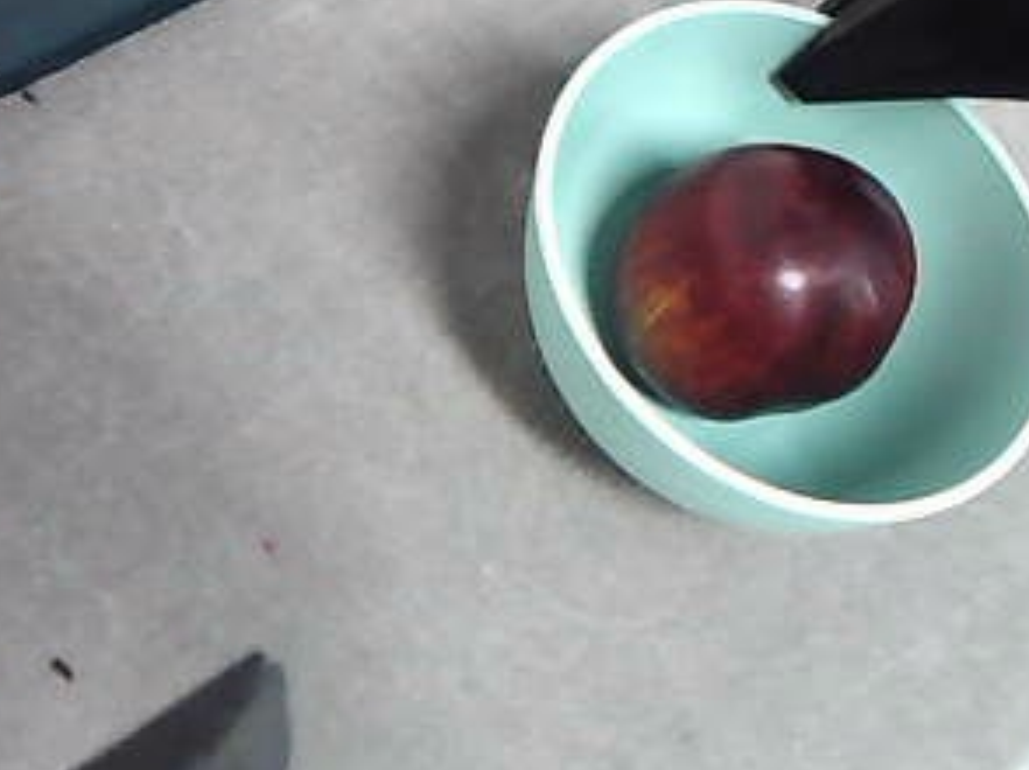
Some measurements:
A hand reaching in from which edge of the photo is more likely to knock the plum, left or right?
Right.

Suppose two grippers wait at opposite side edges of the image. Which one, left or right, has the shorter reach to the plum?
Right.

